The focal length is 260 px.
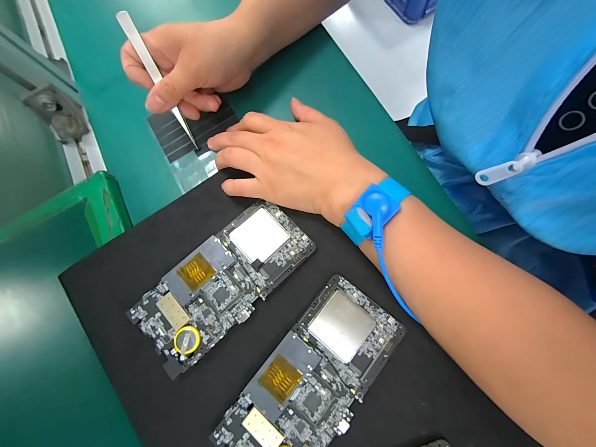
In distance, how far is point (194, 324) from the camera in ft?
0.705

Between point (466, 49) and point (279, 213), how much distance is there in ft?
0.644

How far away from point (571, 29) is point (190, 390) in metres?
0.348

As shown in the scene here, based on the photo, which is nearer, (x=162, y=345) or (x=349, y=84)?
(x=162, y=345)

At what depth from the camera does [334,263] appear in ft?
0.758

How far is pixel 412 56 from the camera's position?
1.133 m

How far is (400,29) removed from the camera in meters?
1.086

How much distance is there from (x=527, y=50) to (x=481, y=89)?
3.0cm

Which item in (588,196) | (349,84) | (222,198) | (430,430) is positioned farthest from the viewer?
(349,84)

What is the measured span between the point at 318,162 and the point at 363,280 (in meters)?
0.108

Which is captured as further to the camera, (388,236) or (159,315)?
(159,315)

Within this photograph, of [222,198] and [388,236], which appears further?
[222,198]

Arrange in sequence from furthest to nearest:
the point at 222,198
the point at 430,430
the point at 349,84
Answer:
1. the point at 349,84
2. the point at 222,198
3. the point at 430,430

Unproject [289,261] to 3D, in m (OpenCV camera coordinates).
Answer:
(-0.007, 0.033, 0.230)

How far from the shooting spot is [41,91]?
284 millimetres

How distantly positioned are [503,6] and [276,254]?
0.239 metres

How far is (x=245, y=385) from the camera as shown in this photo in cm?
20.3

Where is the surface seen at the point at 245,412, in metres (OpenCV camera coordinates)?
(-0.040, 0.142, 0.195)

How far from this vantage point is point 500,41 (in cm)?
17.6

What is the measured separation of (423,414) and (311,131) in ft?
0.795

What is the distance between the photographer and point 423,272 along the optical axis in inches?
6.58

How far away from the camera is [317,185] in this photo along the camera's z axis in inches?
8.33

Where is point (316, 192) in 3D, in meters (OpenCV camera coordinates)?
(0.015, -0.026, 0.213)
